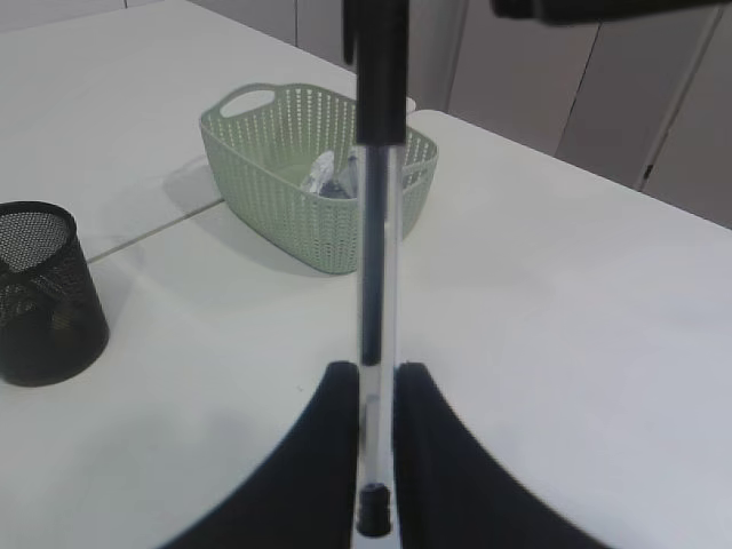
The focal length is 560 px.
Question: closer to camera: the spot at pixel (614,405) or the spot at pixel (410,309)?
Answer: The spot at pixel (614,405) is closest.

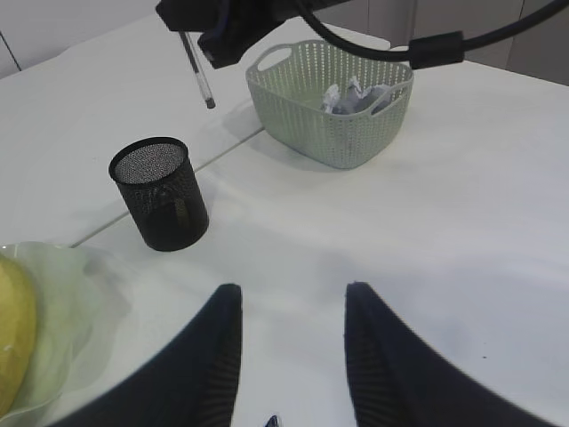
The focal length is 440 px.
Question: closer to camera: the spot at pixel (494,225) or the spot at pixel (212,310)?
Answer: The spot at pixel (212,310) is closest.

